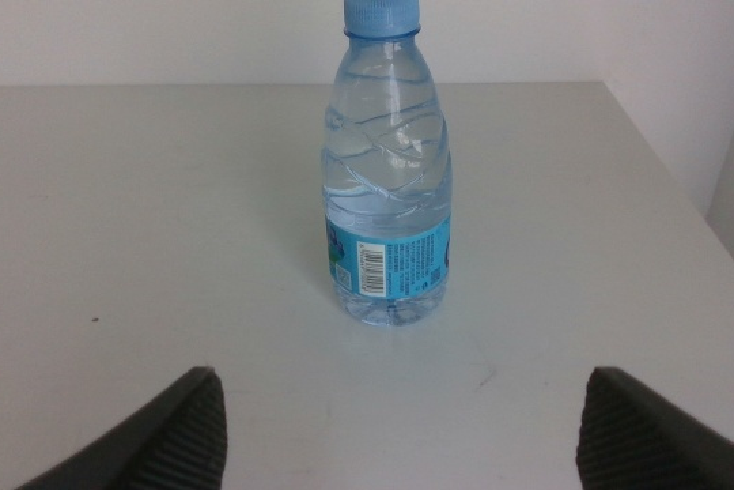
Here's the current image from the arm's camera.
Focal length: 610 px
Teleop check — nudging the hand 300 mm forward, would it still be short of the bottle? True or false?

false

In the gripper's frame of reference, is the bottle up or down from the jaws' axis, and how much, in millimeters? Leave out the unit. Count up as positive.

17

